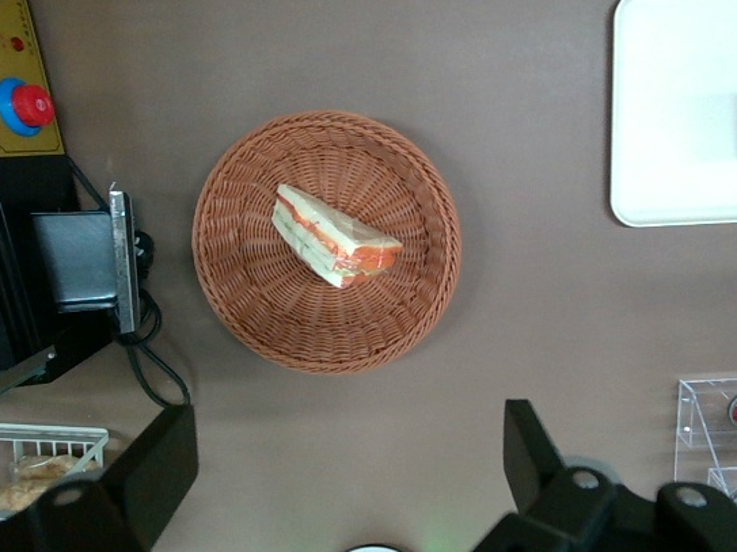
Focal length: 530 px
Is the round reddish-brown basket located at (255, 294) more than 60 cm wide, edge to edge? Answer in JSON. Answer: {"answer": false}
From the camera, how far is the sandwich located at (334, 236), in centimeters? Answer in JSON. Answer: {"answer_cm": 51.3}
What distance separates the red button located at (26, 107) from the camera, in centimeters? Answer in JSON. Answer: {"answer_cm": 53.3}
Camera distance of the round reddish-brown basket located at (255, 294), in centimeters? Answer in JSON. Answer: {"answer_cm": 62.2}
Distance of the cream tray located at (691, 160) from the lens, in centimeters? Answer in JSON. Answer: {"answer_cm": 61.0}
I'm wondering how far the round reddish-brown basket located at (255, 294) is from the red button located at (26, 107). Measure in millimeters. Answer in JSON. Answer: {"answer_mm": 301}
